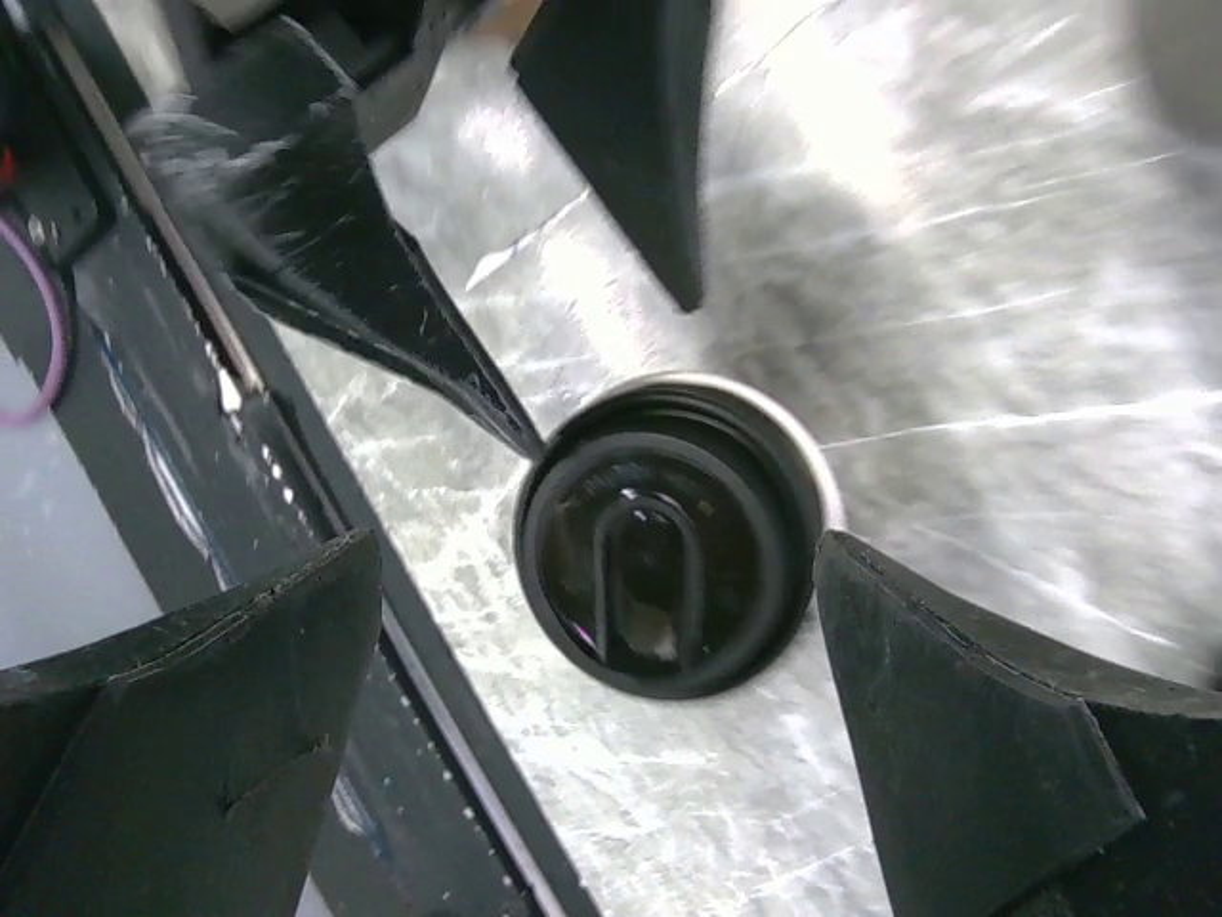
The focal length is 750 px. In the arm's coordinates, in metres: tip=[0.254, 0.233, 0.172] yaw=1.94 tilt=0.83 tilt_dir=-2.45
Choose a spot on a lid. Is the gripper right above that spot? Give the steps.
Lid: pixel (669, 535)
Going straight down, the gripper lands at: (665, 509)
Offset right in the picture ≈ 0.000 m
Offset up in the picture ≈ -0.008 m
Picture right, in the arm's axes = (cos(yaw), sin(yaw)) = (cos(1.94), sin(1.94)) = (-0.361, 0.933)
Picture up, in the arm's axes = (-sin(yaw), cos(yaw)) = (-0.933, -0.361)
Move = offset right × picture right + offset up × picture up = 0.000 × (-0.361, 0.933) + (-0.008) × (-0.933, -0.361) = (0.007, 0.003) m
Target = tip + move = (0.254, 0.233) + (0.007, 0.003) = (0.261, 0.236) m
Length of the move = √(0.007² + 0.003²) = 0.008 m
Lined up (within 0.02 m)? 0.008 < 0.02, so yes
